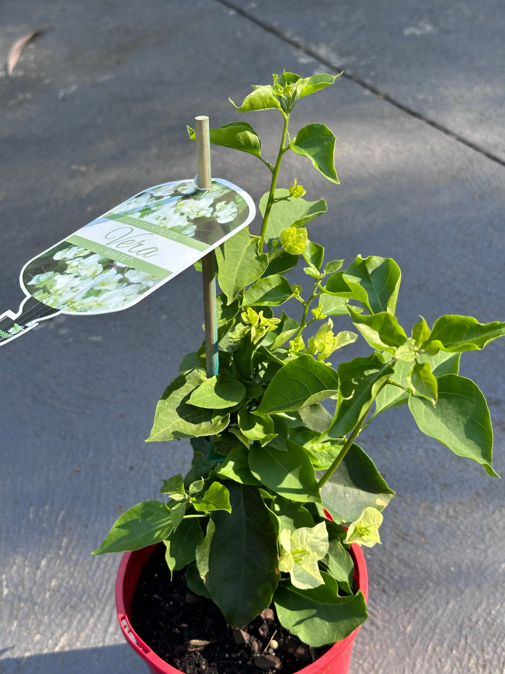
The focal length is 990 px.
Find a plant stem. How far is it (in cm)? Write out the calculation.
Pixel: (274, 183)
Endpoints: (259, 250), (287, 114)
Apparent size = √((287 - 259)² + (250 - 114)²) = 139 px
Physical size ≈ 9.2 cm
Depth = focal length × physical size / apparent size = 990 × 9.2 / 139 = 65.5 cm
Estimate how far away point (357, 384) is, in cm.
58.5
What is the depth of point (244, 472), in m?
0.682
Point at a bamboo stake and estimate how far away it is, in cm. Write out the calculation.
Pixel: (209, 257)
Endpoints: (201, 115), (213, 376)
Apparent size = √((213 - 201)² + (376 - 115)²) = 261 px
Physical size ≈ 16.7 cm
Depth = focal length × physical size / apparent size = 990 × 16.7 / 261 = 63.3 cm
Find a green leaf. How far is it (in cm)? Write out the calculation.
Pixel: (242, 557)
Endpoints: (239, 625), (246, 485)
Apparent size = √((246 - 239)² + (625 - 485)²) = 140 px
Physical size ≈ 9.8 cm
Depth = focal length × physical size / apparent size = 990 × 9.8 / 140 = 69.3 cm
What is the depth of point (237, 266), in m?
0.648
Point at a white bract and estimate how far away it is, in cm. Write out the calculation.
Pixel: (303, 554)
Endpoints: (300, 589), (307, 526)
Apparent size = √((307 - 300)² + (589 - 526)²) = 63 px
Physical size ≈ 4.2 cm
Depth = focal length × physical size / apparent size = 990 × 4.2 / 63 = 66.0 cm
